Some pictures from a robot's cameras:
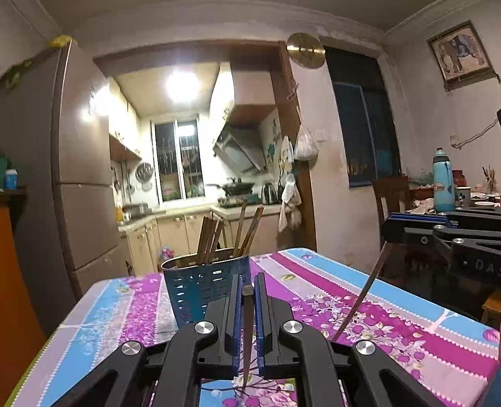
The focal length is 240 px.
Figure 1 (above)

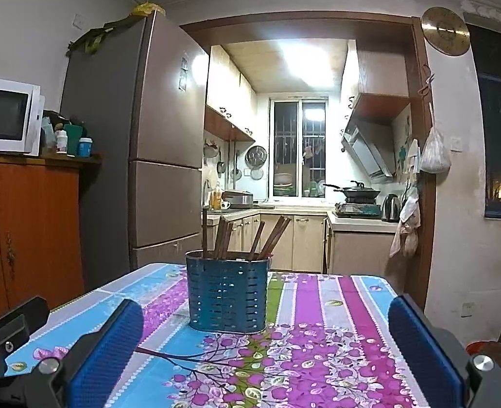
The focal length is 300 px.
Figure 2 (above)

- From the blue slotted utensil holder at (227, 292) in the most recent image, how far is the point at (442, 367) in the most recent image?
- A straight line from the blue slotted utensil holder at (227, 292) in the most recent image to the point at (442, 367) in the most recent image would be 46.7 cm long.
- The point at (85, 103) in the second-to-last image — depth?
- The depth of the point at (85, 103) in the second-to-last image is 90.0 cm.
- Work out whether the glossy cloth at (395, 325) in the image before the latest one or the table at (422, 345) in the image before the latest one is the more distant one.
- Comparing the table at (422, 345) in the image before the latest one and the glossy cloth at (395, 325) in the image before the latest one, the more distant object is the glossy cloth.
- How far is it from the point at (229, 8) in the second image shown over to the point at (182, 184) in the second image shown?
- The real-world distance between the point at (229, 8) in the second image shown and the point at (182, 184) in the second image shown is approximately 126.0 cm.
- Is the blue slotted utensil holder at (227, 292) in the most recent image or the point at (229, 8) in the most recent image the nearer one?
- Measured from the camera, the closer of the blue slotted utensil holder at (227, 292) in the most recent image and the point at (229, 8) in the most recent image is the blue slotted utensil holder at (227, 292) in the most recent image.
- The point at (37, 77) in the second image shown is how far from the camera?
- The distance from the camera to the point at (37, 77) in the second image shown is 112.4 cm.
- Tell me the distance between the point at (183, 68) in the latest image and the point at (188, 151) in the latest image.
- The distance of the point at (183, 68) in the latest image from the point at (188, 151) in the latest image is about 42.7 cm.
